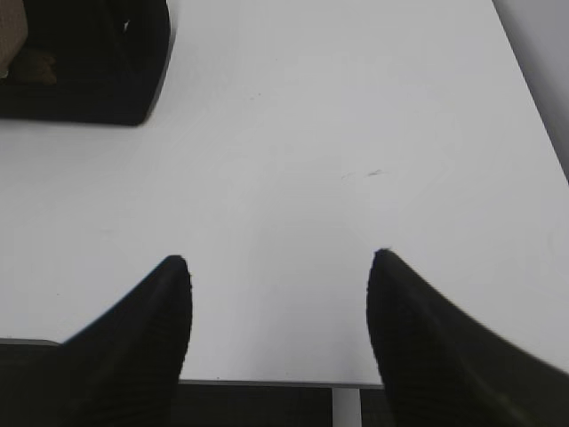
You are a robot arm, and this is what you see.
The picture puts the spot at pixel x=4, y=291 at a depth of 33.7 cm.
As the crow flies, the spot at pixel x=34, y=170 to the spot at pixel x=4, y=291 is 11.6 cm.
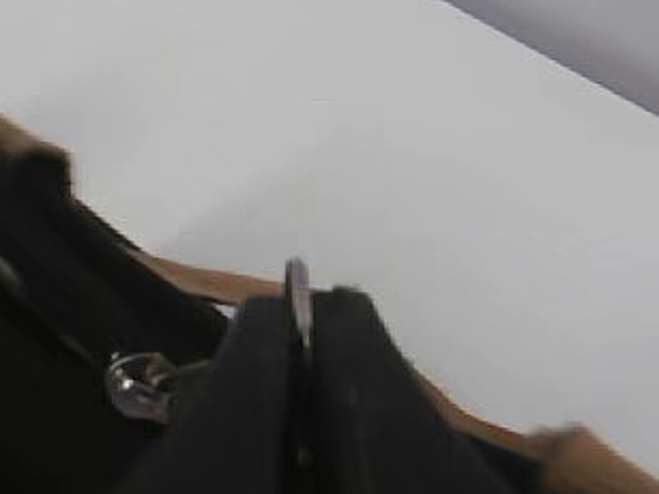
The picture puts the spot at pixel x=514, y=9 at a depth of 53.4 cm.
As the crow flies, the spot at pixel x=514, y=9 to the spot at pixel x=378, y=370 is 46.4 cm.
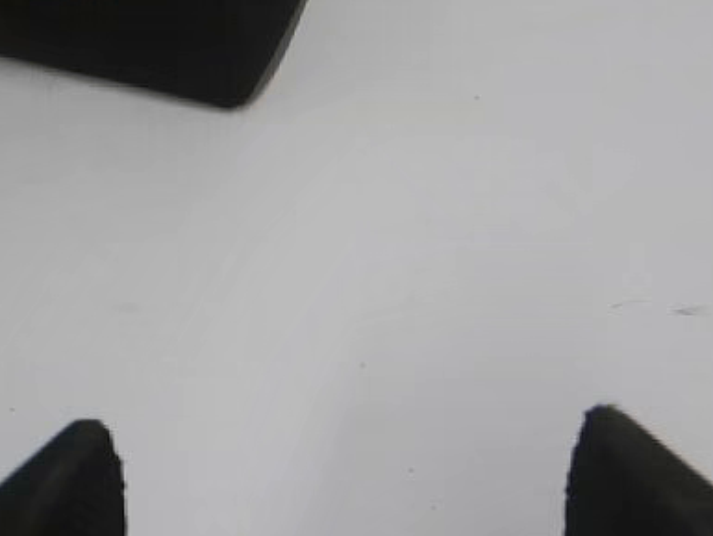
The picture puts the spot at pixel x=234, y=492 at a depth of 33.6 cm.
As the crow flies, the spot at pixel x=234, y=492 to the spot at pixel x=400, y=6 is 28.3 cm.
